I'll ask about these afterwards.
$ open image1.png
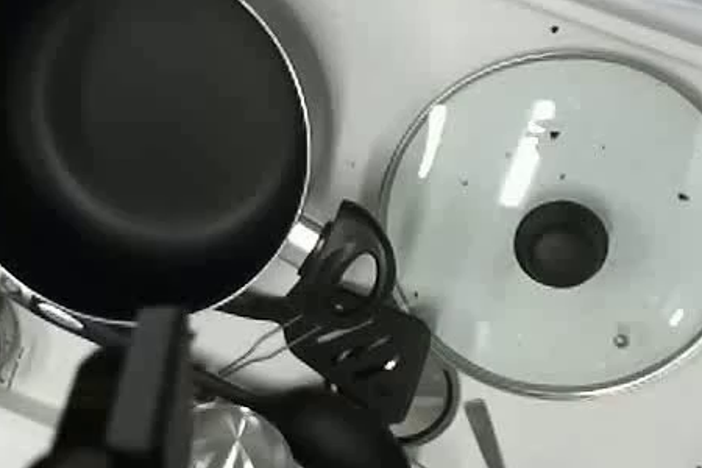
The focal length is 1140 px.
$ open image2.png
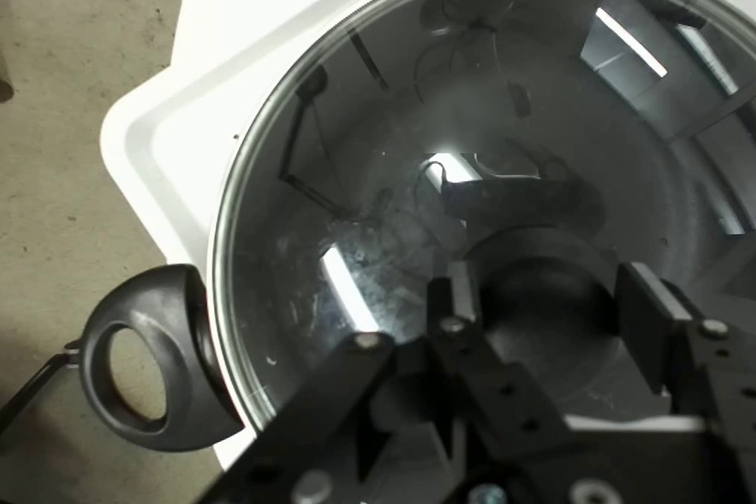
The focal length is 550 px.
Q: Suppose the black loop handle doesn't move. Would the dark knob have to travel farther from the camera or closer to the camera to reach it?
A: farther
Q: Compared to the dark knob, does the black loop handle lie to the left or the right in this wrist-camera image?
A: left
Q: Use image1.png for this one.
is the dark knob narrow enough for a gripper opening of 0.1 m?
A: yes
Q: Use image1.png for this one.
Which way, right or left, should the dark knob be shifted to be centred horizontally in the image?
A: left
